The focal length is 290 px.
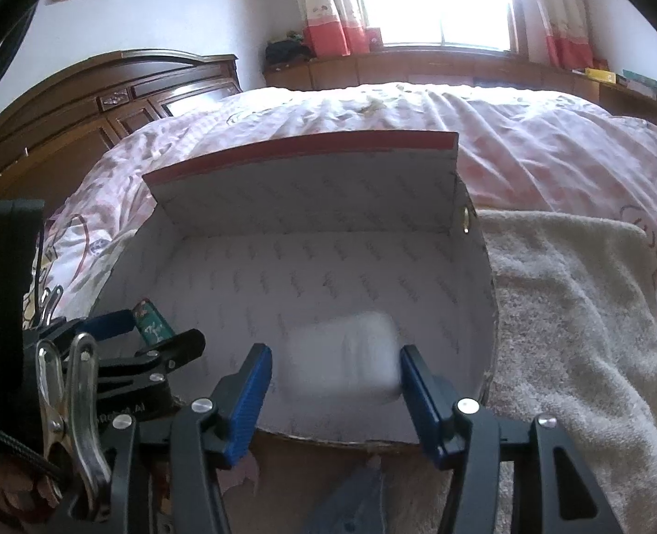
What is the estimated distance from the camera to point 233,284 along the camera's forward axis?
225 mm

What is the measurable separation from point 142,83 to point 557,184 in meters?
1.554

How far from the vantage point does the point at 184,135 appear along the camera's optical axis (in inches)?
25.86

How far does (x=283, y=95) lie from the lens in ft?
3.700

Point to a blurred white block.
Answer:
(345,359)

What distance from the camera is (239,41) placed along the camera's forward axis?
1.581m

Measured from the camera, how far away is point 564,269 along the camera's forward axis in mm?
162

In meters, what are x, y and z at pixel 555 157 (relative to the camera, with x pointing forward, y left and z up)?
(0.240, -0.270, 0.136)

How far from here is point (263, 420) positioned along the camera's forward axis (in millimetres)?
145

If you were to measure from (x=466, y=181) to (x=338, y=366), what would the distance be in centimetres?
23.2

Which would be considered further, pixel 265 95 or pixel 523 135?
pixel 265 95

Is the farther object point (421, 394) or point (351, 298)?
point (351, 298)

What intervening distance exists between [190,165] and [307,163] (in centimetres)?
10.4

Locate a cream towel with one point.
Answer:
(577, 308)

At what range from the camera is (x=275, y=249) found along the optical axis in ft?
0.790

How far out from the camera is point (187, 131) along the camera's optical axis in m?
0.677

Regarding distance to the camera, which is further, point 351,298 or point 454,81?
point 454,81

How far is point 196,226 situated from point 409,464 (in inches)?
10.78

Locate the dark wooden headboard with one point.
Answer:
[113, 99]

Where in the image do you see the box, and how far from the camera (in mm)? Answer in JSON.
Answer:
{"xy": [298, 192], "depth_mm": 214}

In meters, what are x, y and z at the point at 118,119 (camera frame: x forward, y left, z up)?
(0.797, 0.851, 0.605)
